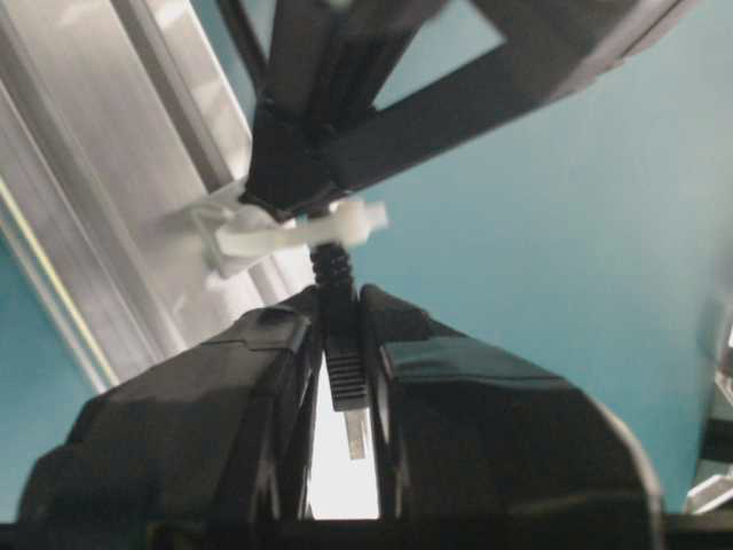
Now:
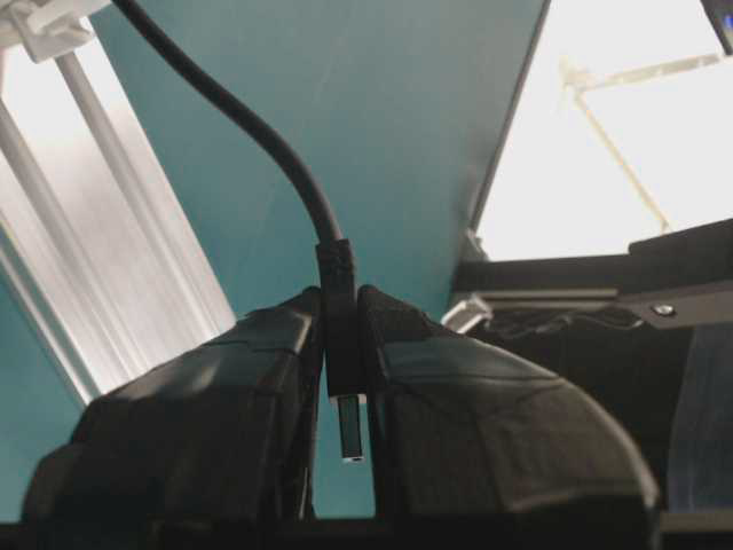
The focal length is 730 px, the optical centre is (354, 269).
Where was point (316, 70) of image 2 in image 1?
[542, 200]
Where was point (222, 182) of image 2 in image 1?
hidden
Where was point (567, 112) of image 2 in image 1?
out of view
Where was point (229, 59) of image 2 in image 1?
[442, 203]
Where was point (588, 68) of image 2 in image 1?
out of view
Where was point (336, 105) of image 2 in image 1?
[564, 241]
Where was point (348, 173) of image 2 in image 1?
[579, 325]
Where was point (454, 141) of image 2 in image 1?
[698, 263]
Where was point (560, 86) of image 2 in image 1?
out of view
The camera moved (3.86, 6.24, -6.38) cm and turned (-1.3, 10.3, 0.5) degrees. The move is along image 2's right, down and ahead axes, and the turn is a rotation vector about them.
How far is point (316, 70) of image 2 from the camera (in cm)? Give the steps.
Match in image 1: (542, 200)
Lens distortion: small
With the camera's turn undone = (542, 200) rotated by (1.3, -10.3, -0.5) degrees = (406, 184)
Shift in y = 184 - 70 = 114 px
Pixels from centre = 184 - 269 = -85 px
Depth = (focal length × move down - pixels from centre × move ahead) / shift = (730 × 6.24 - (-85) × (-6.38)) / 114 = (4555.2 - 542.3) / 114 = 4012.9 / 114 = 35.2 cm
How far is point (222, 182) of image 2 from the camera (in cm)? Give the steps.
Match in image 1: hidden, so can't triangulate
Depth ≈ 31.2 cm
